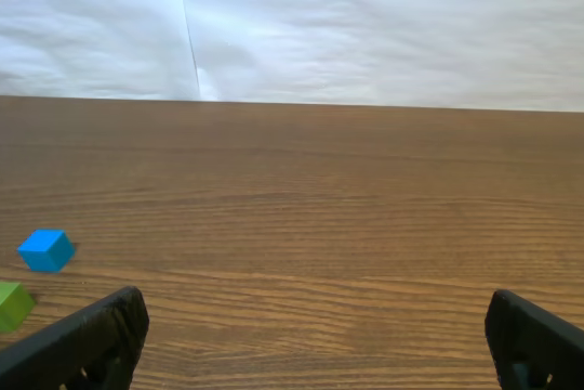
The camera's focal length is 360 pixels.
**Is the gripper's left side, from the camera's view, the side facing the smaller green cube @ (3, 303)?**
yes

**Turned upside down, would this picture show the smaller green cube @ (3, 303) on the gripper's right?**
yes

**To move the blue cube @ (47, 249) farther from the middle of the picture, which way would it have to go, right or left?**
left

